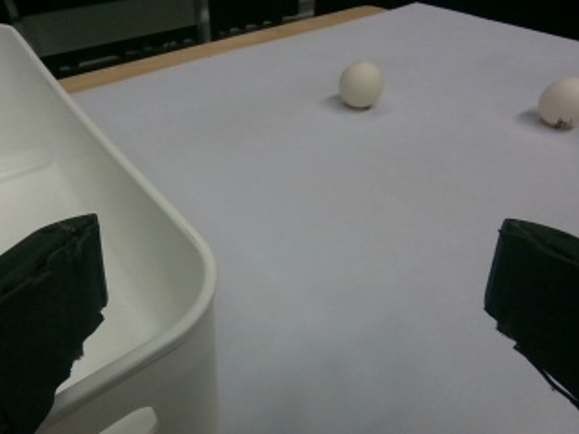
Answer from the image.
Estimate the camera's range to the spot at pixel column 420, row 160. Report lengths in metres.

0.313 m

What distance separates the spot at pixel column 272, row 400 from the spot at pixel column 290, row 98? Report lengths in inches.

11.5 in

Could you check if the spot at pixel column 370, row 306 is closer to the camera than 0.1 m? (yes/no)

no

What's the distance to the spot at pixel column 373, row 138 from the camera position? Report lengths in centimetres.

33.5 cm

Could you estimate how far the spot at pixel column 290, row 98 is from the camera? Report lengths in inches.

15.1 in

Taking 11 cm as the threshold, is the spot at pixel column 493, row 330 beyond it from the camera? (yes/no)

yes

